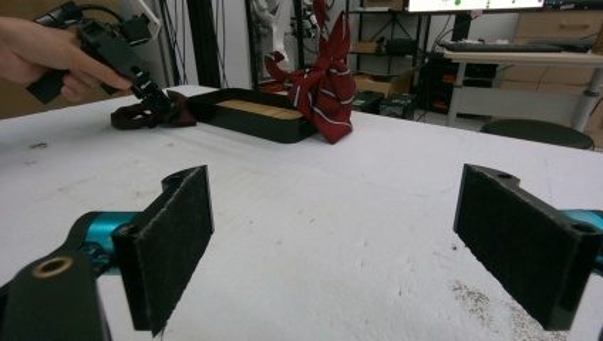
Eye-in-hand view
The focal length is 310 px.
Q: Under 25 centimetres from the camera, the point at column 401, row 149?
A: No
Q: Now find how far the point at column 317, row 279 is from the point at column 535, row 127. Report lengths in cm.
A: My estimate is 123.6 centimetres.
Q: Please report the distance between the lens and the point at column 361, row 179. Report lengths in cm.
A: 28.2 centimetres.
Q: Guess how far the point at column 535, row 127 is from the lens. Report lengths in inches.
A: I'd estimate 42.5 inches.
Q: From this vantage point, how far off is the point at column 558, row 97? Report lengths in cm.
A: 151.3 centimetres or so.
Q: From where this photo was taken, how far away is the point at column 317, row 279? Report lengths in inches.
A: Approximately 6.9 inches.
